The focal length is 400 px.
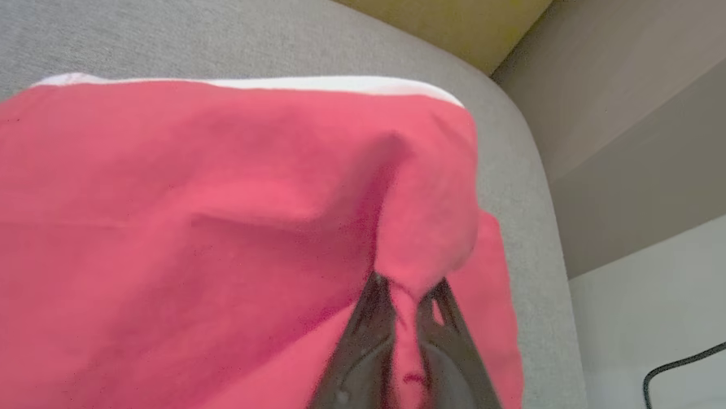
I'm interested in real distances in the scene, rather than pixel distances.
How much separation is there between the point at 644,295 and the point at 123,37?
1.930ft

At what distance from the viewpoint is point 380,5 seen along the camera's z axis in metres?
0.384

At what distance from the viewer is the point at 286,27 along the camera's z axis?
11.50 inches

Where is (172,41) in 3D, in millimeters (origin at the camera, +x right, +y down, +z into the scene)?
(-105, -90, 239)

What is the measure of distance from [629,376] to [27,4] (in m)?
0.657

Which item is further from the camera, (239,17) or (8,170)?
(239,17)

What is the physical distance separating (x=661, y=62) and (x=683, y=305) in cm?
32.0

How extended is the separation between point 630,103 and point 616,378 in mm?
364

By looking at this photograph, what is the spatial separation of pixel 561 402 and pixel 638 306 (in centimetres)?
35.9

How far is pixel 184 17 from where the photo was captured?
25.5 centimetres

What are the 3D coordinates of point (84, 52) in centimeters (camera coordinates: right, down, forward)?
(-13.6, -7.4, 21.2)

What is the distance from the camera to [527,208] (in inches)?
12.00

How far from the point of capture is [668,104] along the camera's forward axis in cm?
28.8

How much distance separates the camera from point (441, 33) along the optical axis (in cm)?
40.9

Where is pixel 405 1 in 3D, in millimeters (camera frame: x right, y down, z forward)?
(40, -184, 381)

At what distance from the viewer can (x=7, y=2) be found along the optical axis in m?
0.213

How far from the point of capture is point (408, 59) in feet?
1.101

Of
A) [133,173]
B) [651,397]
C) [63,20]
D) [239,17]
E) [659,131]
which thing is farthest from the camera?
[651,397]

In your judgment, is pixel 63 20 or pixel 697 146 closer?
pixel 63 20

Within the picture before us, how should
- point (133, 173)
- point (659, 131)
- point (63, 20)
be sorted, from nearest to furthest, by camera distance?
point (133, 173), point (63, 20), point (659, 131)

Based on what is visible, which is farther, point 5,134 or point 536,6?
point 536,6

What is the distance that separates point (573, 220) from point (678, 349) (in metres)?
0.218

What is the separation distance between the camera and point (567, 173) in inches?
14.66
